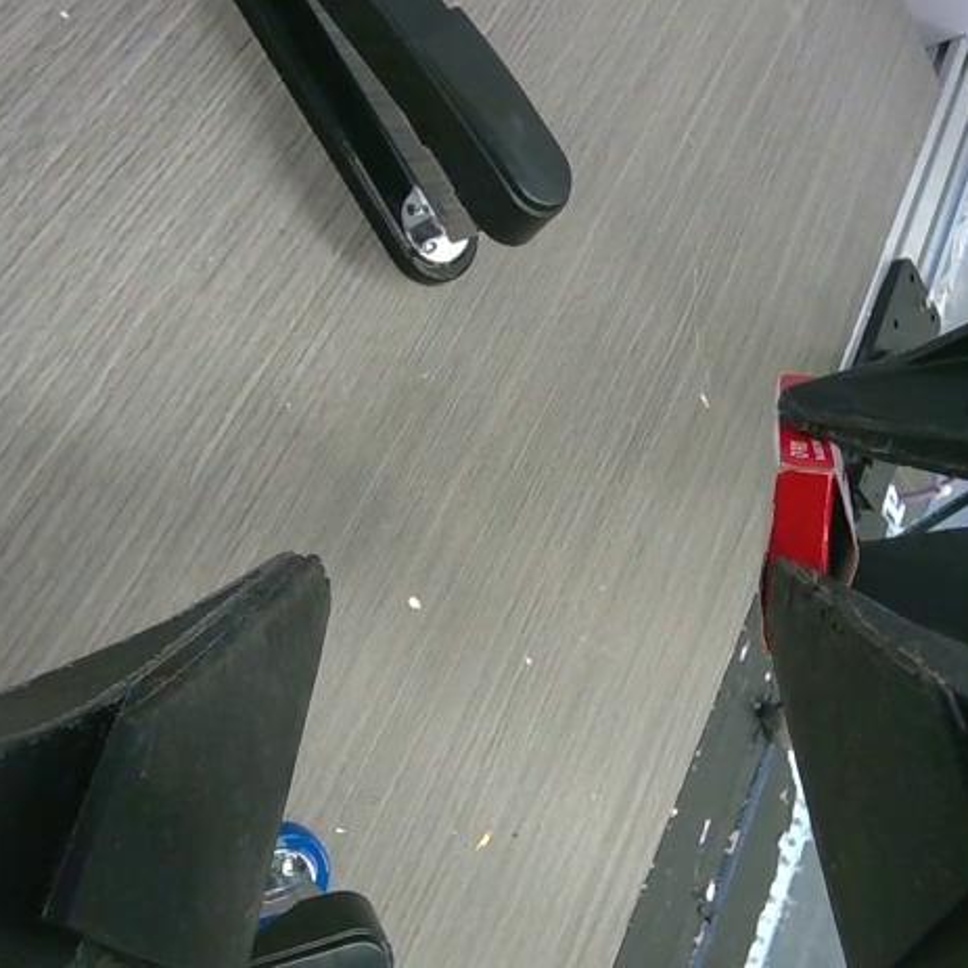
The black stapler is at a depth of 0.23 m.
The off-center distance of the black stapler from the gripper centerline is 0.05 m to the left.
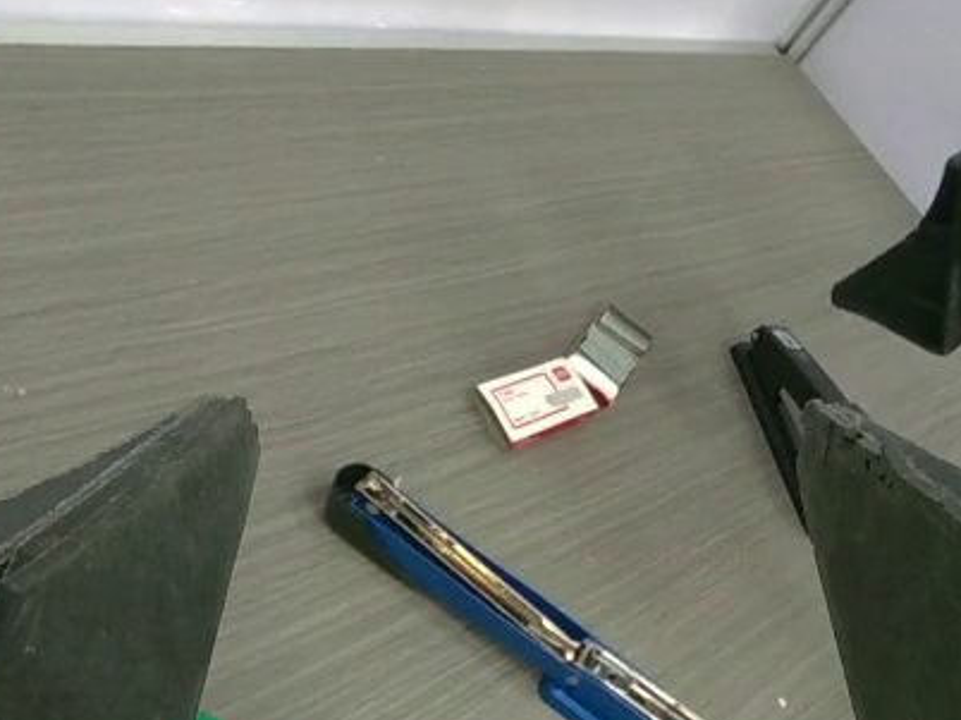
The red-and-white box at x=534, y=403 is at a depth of 0.54 m.
